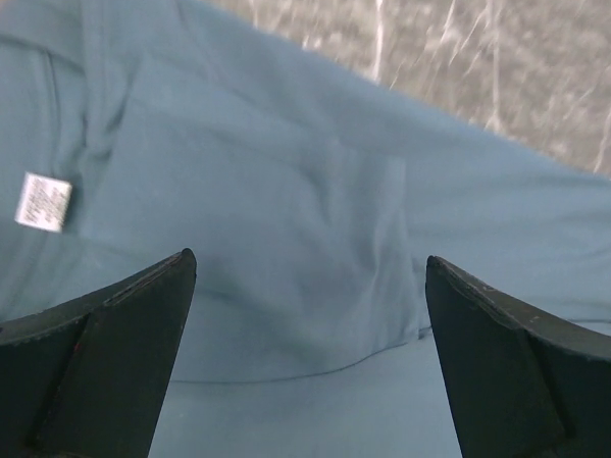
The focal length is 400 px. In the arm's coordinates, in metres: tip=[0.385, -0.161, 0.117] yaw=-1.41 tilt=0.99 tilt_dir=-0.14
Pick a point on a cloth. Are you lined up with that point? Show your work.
Cloth: at (311, 185)
Spot straight below the gripper: (246, 250)
Gap right in the picture: about 0.041 m
Gap up in the picture: about 0.042 m
Picture right, in the arm's axes = (cos(yaw), sin(yaw)) = (cos(-1.41), sin(-1.41)) = (0.160, -0.987)
Picture up, in the arm's axes = (-sin(yaw), cos(yaw)) = (0.987, 0.160)
Move = gap right * picture right + gap up * picture up = 0.041 * (0.160, -0.987) + 0.042 * (0.987, 0.160) = (0.048, -0.034) m
New position = tip + move = (0.385, -0.161) + (0.048, -0.034) = (0.433, -0.195) m
Distance to move = sqrt(0.048^2 + (-0.034)^2) = 0.059 m
Lined up (within 0.02 m)? 0.059 >= 0.02, so no
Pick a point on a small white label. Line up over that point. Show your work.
Small white label: at (46, 195)
Spot straight below the gripper: (246, 250)
Gap right in the picture: about -0.103 m
Gap up in the picture: about 0.029 m
Picture right, in the arm's axes = (cos(yaw), sin(yaw)) = (cos(-1.41), sin(-1.41)) = (0.160, -0.987)
Picture up, in the arm's axes = (-sin(yaw), cos(yaw)) = (0.987, 0.160)
Move = gap right * picture right + gap up * picture up = -0.103 * (0.160, -0.987) + 0.029 * (0.987, 0.160) = (0.012, 0.106) m
New position = tip + move = (0.385, -0.161) + (0.012, 0.106) = (0.397, -0.055) m
Distance to move = sqrt(0.012^2 + 0.106^2) = 0.107 m
Lined up before the move (within 0.02 m)? 0.107 >= 0.02, so no
